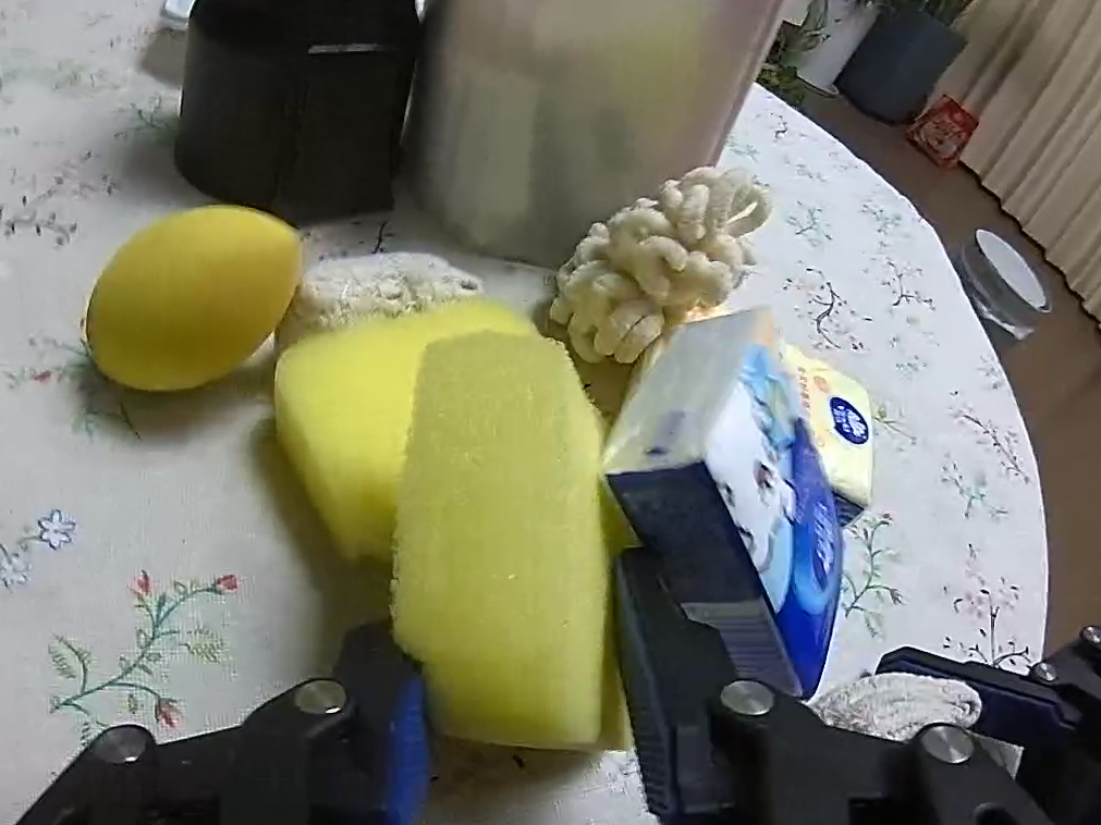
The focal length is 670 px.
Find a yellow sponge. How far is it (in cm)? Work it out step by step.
Location: (501, 527)
Edge pixels: (395, 540), (607, 540)
Size in the image = 607 - 395 = 212 px
Actual size ≈ 3.1 cm
Depth = focal length × actual size / size in the image = 670 × 3.1 / 212 = 9.8 cm
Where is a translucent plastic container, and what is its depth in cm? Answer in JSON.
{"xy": [598, 31], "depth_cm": 16.4}
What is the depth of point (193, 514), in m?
0.133
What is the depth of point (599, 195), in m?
0.207
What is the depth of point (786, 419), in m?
0.124
